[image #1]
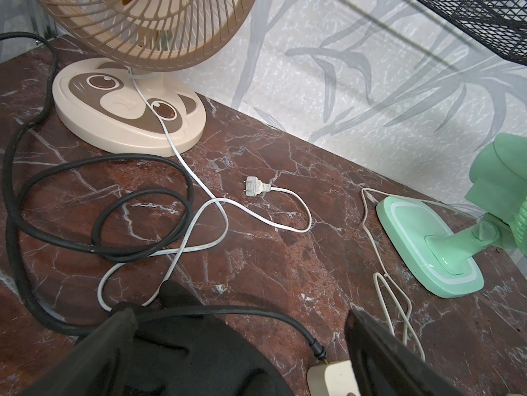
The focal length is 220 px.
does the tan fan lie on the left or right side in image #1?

left

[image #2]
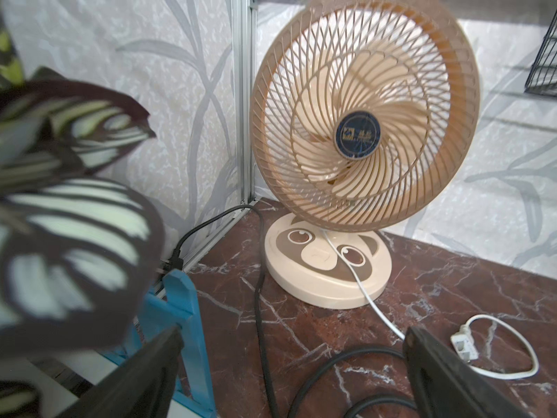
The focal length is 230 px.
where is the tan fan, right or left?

right

